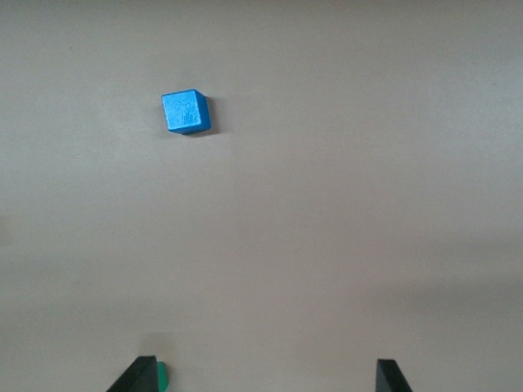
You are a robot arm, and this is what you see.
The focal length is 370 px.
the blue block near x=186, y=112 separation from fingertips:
43.1 centimeters.
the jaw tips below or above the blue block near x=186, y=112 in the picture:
Below.
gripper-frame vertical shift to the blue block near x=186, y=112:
18.3 centimeters up.
